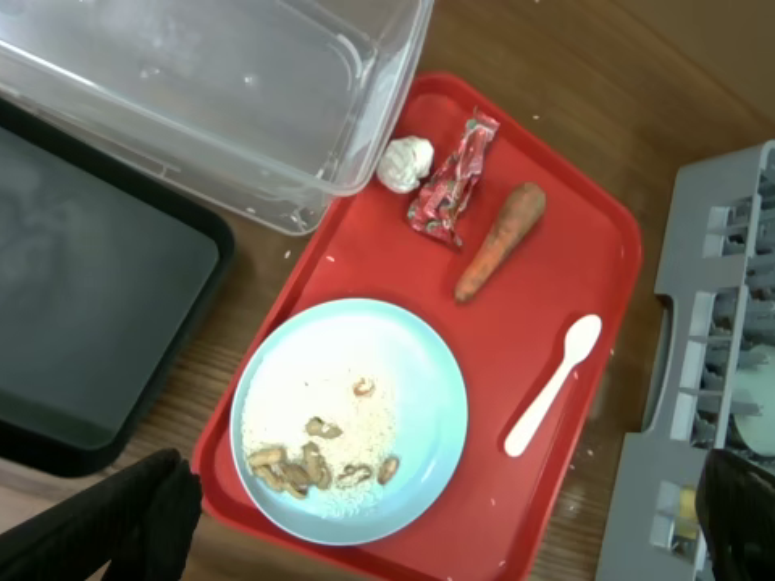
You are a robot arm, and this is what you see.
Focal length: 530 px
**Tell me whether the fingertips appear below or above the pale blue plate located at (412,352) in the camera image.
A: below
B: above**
A

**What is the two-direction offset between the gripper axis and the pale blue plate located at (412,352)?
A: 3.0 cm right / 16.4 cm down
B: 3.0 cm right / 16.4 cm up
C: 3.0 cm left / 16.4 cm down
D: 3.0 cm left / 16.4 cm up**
C

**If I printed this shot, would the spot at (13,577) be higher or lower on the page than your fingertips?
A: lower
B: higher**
A

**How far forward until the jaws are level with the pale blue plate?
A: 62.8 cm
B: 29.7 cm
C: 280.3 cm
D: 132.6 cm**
B

